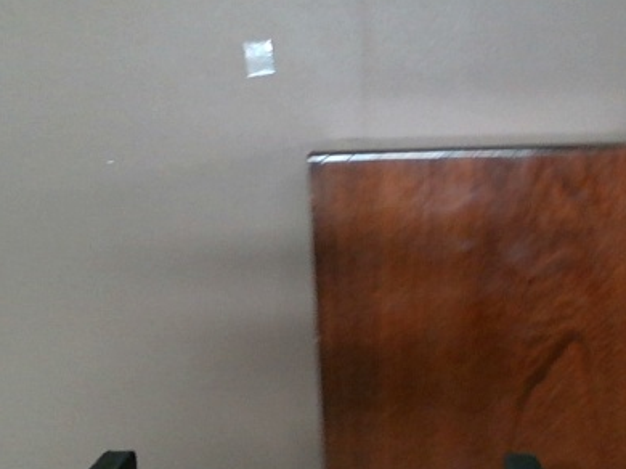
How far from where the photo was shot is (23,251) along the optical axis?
23.90 inches

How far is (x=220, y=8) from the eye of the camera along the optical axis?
554mm

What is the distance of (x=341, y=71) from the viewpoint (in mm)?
555

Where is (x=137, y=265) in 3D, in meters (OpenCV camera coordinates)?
(-0.165, 0.030, 0.601)

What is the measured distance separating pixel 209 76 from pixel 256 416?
328 millimetres

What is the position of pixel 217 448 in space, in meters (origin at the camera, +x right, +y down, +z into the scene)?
(-0.094, 0.214, 0.628)

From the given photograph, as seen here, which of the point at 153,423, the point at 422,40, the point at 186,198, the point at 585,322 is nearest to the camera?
the point at 585,322

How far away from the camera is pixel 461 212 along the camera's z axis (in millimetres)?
360

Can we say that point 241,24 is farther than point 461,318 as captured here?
Yes

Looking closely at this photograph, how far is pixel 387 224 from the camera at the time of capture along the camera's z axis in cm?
36.5

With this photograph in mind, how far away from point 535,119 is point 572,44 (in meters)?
0.073

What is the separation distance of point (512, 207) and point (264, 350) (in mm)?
324

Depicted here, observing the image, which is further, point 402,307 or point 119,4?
point 119,4

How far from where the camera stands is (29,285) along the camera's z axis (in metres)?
0.612

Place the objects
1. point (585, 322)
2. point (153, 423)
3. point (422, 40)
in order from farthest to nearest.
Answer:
point (153, 423) → point (422, 40) → point (585, 322)

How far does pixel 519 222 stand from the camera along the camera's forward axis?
1.177 feet

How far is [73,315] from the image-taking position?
61.5 centimetres

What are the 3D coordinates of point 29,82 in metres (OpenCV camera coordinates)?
(-0.254, -0.137, 0.578)

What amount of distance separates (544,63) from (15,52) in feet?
1.554

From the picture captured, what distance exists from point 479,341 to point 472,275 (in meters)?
0.042

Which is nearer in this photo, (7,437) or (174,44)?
(174,44)

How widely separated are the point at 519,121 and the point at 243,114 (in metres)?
0.250

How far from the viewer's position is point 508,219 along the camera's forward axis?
359mm
